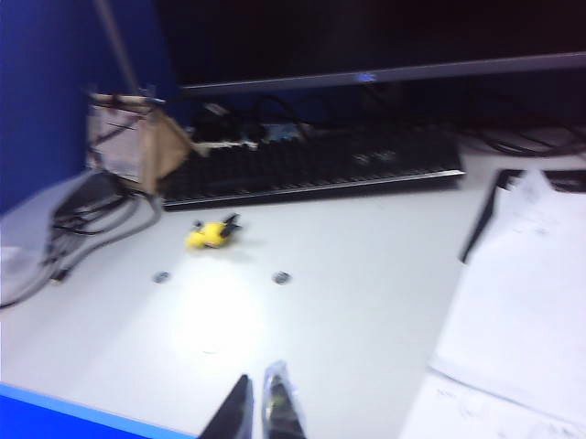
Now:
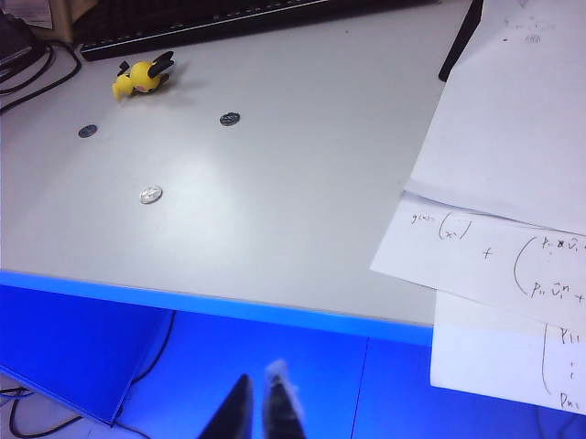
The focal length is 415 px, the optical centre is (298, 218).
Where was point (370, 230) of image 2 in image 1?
[399, 400]
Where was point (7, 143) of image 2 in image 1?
[93, 280]
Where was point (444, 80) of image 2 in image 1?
[462, 261]
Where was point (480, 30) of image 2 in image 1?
[493, 220]
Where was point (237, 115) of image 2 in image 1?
[287, 275]
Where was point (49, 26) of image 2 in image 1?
[138, 180]
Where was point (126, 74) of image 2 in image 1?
[201, 232]
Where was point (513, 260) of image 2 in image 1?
out of view
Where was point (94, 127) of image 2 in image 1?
[167, 275]
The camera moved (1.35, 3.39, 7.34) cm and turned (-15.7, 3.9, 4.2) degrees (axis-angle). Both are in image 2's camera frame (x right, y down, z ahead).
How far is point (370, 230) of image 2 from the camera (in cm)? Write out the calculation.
Match in image 1: (399, 400)
Lens distortion: small
Without the rotation = (399, 400) rotated by (15.7, -3.9, -4.2) degrees = (371, 269)
Shift in y = 269 - 230 = 39 px
Pixels from centre = 269 - 218 = 51 px
Depth = (focal length * move down - pixels from centre * move ahead) / shift = (415 * 3.39 - 51 * 7.34) / 39 = (1406.85 - 374.34) / 39 = 1032.51 / 39 = 26.5 cm
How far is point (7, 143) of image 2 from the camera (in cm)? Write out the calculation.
Match in image 1: (93, 280)
Lens distortion: small
Without the rotation = (93, 280) rotated by (15.7, -3.9, -4.2) degrees = (59, 182)
Shift in x = 59 - 7 = 52 px
Pixels from centre = 59 - 298 = -239 px
Depth = (focal length * move right - pixels from centre * move ahead) / shift = (415 * 1.35 - (-239) * 7.34) / 52 = (560.25 - (-1754.26)) / 52 = 2314.51 / 52 = 44.5 cm
